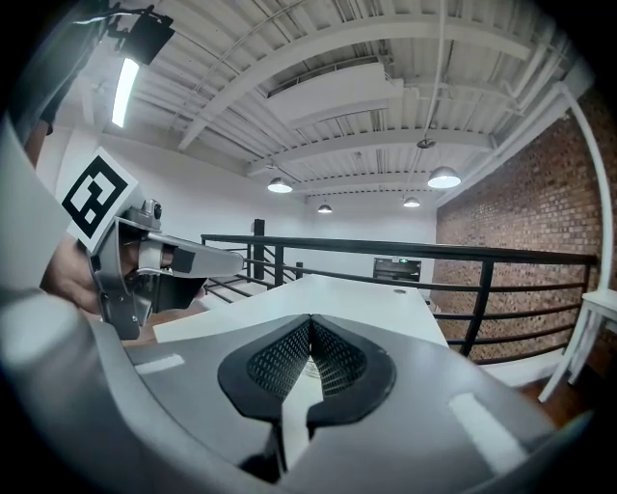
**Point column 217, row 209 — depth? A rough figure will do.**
That's 131 in.

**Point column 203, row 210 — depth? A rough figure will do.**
That's 119 in.

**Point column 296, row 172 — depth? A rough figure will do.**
That's 179 in.

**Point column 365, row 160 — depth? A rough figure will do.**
That's 139 in.

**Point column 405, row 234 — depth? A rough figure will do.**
That's 203 in.

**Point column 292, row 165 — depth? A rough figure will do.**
That's 160 in.

